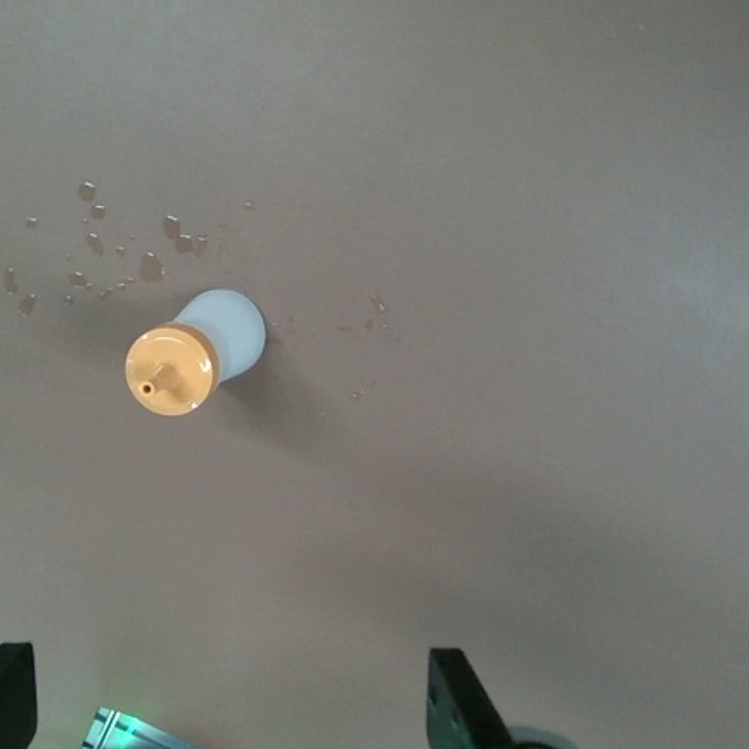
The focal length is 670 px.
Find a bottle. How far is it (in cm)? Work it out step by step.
Position in the image: (213, 341)
Edges: (173, 320), (219, 384)
Size in the image = sqrt((219 - 173)**2 + (384 - 320)**2) = 79 px
Real size ~ 4.7 cm
Distance from the camera = focal length * real size / size in the image = 670 * 4.7 / 79 = 39.9 cm
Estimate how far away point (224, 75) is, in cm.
49.6
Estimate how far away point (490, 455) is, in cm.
55.1
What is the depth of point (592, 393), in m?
0.529
